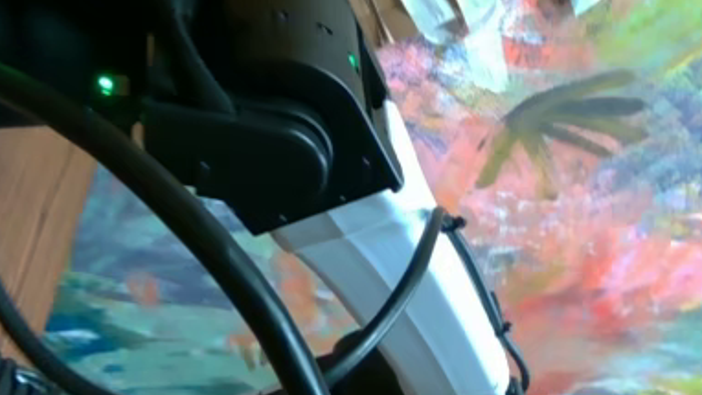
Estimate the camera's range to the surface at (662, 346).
about 144.7 cm
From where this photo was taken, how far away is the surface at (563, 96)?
about 93.9 cm
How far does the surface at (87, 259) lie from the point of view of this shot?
about 110.1 cm
